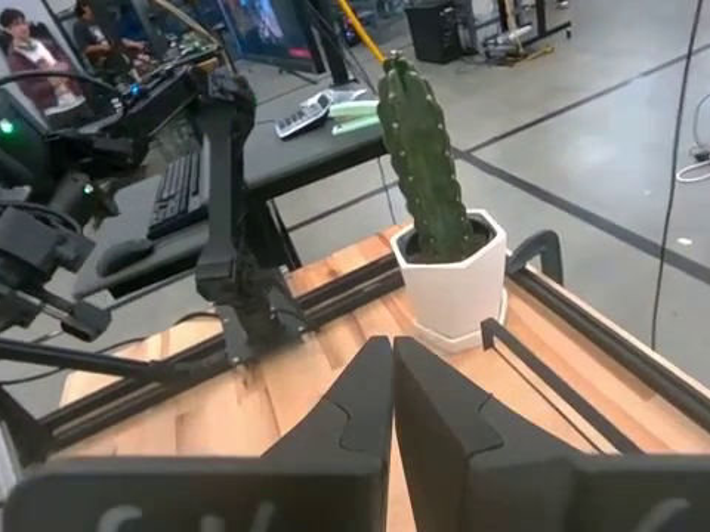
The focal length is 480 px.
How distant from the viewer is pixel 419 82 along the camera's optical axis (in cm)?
48.1

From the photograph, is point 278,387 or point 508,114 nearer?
point 278,387

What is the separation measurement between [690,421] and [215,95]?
665mm

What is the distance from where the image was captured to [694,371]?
1.481 metres

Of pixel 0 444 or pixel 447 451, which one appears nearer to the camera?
pixel 447 451

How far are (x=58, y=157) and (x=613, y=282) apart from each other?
76.11 inches

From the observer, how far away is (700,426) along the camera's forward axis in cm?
46.7

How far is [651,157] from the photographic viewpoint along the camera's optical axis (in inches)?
98.50

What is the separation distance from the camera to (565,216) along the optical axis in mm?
2312

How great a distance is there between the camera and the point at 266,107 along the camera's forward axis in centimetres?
136.9

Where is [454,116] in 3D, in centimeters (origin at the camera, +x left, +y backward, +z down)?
(-78.2, -377.1, -117.6)

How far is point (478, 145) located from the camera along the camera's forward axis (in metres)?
3.230

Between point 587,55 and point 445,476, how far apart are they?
468.4 centimetres

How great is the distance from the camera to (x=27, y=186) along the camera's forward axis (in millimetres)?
424

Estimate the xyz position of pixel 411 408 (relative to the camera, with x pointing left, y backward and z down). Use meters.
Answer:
(-0.010, -0.084, 0.025)

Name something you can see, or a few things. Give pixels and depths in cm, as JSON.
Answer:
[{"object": "cactus", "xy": [432, 222], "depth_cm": 56.9}]

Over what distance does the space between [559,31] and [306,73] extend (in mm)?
4628
